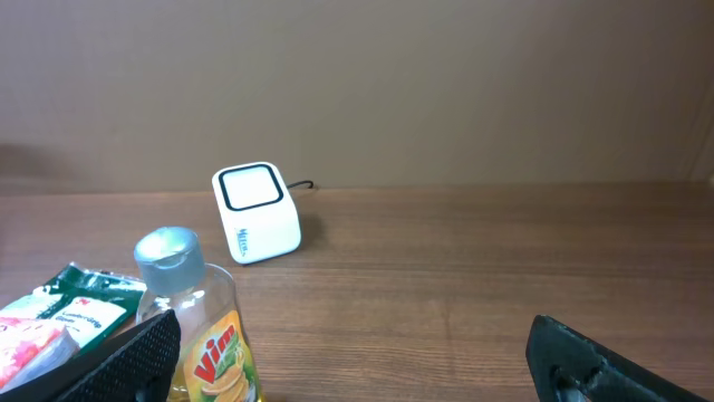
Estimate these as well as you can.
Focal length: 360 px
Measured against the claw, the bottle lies left.
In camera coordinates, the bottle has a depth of 0.189m.
